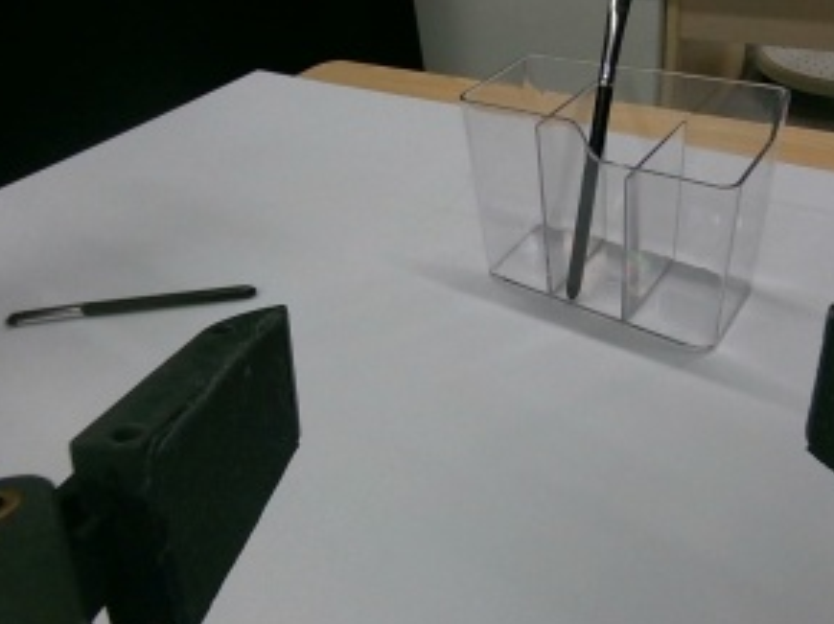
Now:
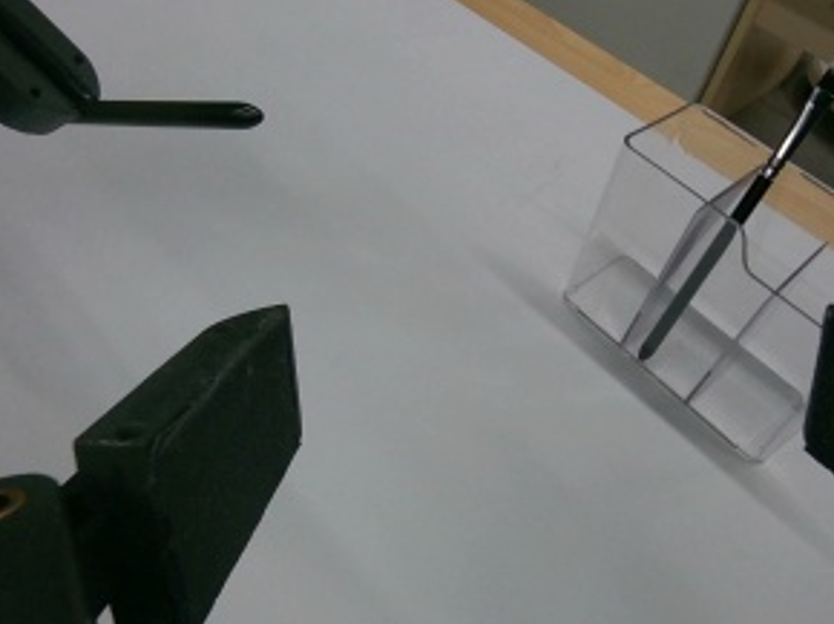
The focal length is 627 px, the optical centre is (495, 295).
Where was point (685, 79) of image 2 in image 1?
hidden
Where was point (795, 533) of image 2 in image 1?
[761, 400]
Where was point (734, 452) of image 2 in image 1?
[684, 349]
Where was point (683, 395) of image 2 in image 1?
[618, 315]
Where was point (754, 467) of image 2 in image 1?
[707, 355]
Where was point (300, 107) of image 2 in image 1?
[232, 207]
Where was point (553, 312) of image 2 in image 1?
[482, 289]
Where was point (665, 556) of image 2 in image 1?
[628, 457]
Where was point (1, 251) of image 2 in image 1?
out of view
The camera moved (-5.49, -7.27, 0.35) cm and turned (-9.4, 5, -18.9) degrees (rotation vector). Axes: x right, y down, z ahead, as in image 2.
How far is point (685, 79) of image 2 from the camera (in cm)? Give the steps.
In image 1: hidden, so can't triangulate
Depth ≈ 150.7 cm
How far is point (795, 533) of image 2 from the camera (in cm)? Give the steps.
In image 1: (761, 400)
Lens distortion: small
Corrected for the turn = (761, 400) rotated by (9.4, -5, 18.9) degrees = (665, 364)
Parallax in y = 364 - 533 = -169 px
Pixels from centre = 364 - 295 = 69 px
Depth = (focal length * move down - pixels from centre * move ahead) / parallax = (627 * (-7.27) - 69 * 0.35) / (-169) = (-4558.29 - 24.15) / (-169) = -4582.44 / (-169) = 27.1 cm
